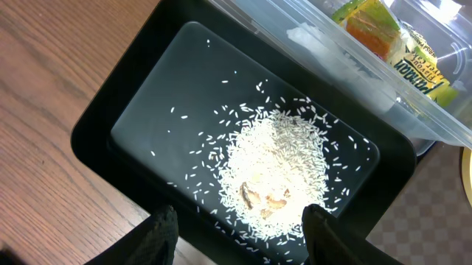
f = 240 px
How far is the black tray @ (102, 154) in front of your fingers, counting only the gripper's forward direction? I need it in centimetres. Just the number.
14.4
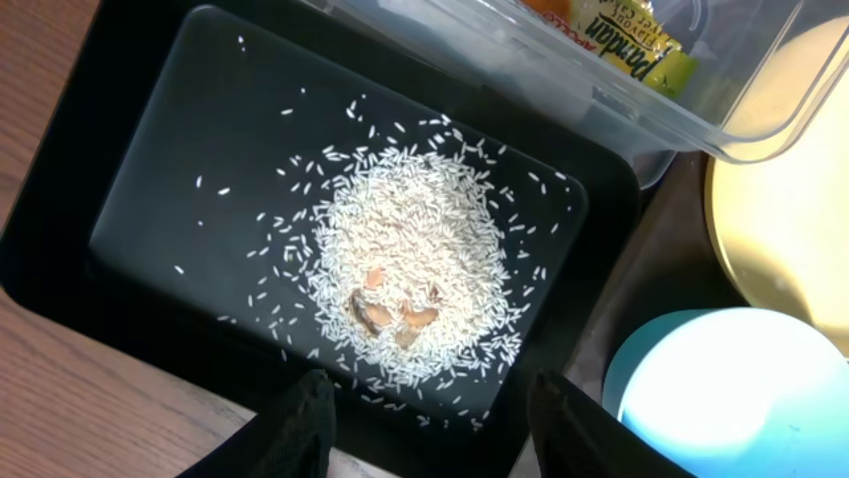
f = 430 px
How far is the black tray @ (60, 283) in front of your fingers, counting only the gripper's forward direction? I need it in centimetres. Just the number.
12.2
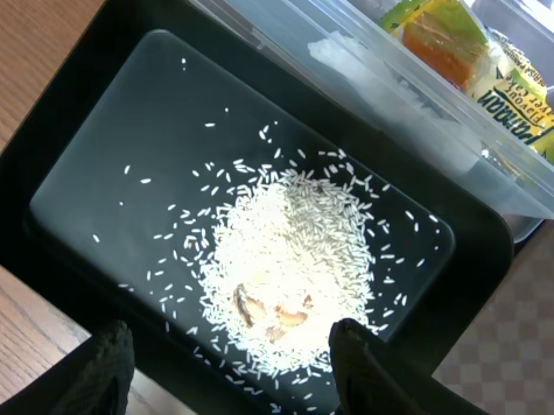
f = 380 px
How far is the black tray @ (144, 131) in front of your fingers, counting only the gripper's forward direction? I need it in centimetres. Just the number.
17.9
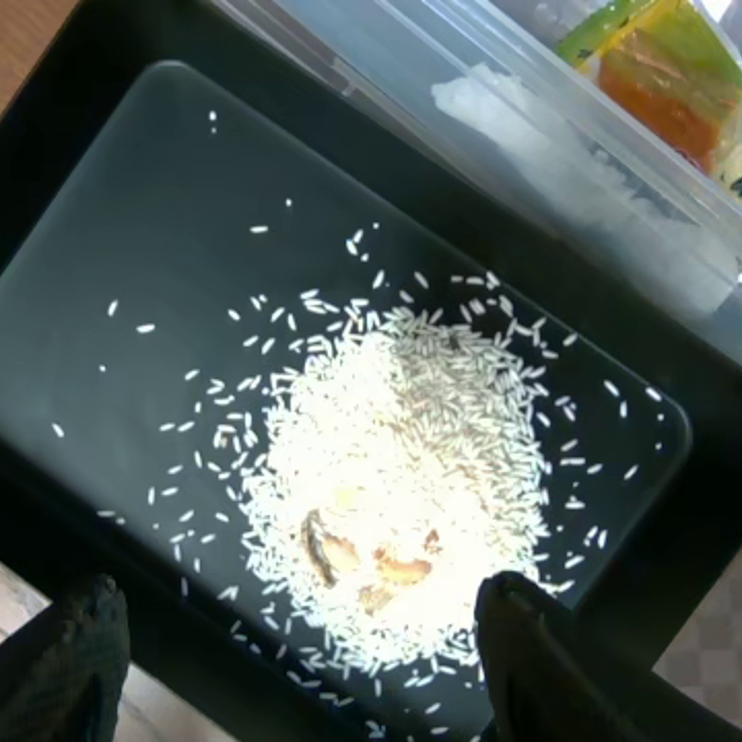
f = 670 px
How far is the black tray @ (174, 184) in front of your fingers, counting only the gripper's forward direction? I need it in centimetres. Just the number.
18.8
